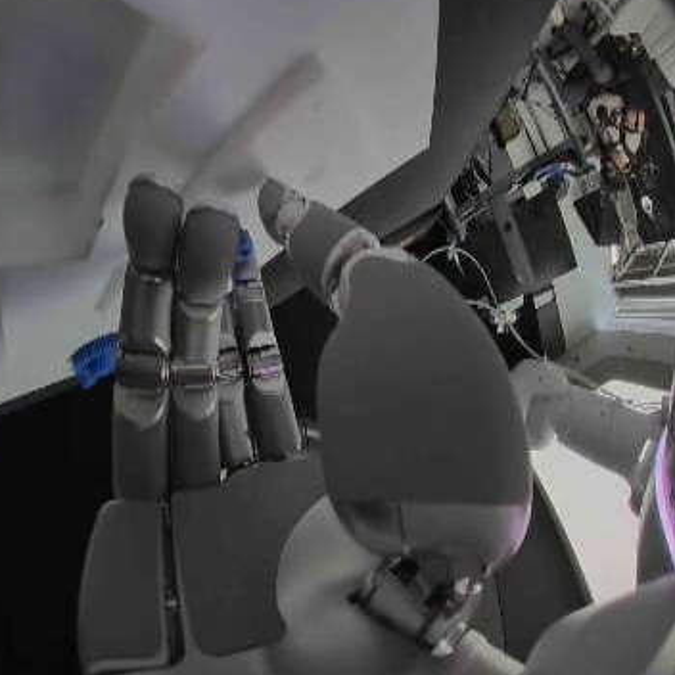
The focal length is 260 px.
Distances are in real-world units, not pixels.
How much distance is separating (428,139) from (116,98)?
0.684 ft

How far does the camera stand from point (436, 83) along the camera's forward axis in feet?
0.378

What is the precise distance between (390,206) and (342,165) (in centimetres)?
22.3

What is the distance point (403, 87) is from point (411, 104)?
0.068 feet

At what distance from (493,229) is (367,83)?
1234mm

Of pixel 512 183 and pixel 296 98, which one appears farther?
pixel 512 183

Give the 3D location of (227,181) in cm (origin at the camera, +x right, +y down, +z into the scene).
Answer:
(-4.8, -5.5, 9.7)

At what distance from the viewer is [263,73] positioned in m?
0.060

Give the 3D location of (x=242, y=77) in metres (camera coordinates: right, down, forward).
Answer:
(-0.027, -0.062, 0.057)

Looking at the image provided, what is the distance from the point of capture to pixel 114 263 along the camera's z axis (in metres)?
0.095

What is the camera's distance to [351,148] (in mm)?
134

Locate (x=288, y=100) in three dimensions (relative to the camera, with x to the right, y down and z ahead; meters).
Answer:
(-0.016, -0.069, 0.076)

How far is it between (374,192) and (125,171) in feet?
0.770

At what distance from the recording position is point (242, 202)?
0.399 feet

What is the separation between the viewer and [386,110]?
11.3 centimetres

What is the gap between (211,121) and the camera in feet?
0.213

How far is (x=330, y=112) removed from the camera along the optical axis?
95mm

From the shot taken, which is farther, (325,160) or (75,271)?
(325,160)

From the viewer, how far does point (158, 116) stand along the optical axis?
5.0cm

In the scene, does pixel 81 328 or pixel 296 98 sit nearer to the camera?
pixel 296 98

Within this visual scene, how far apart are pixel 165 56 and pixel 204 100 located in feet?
0.063

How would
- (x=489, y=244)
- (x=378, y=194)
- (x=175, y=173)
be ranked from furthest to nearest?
(x=489, y=244)
(x=378, y=194)
(x=175, y=173)

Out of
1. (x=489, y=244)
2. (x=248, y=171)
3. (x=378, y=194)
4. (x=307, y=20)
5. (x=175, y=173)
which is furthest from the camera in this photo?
(x=489, y=244)
